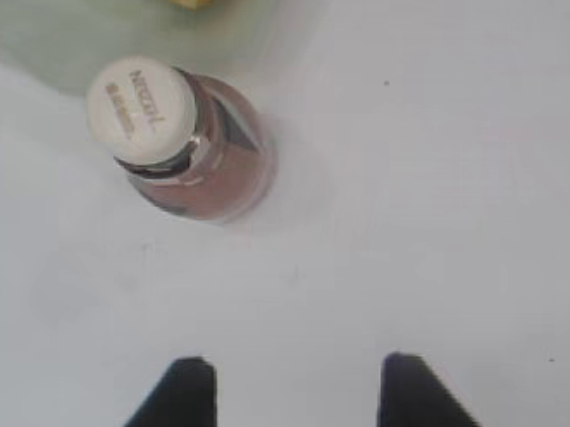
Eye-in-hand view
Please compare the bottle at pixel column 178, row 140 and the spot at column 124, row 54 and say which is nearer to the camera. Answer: bottle at pixel column 178, row 140
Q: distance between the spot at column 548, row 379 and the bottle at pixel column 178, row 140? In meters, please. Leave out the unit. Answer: 0.231
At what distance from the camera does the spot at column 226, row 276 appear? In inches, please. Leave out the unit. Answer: 16.1
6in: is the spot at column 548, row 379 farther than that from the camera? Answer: Yes
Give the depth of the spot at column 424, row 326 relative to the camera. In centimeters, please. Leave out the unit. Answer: 40.1
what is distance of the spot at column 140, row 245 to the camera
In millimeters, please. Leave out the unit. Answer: 414
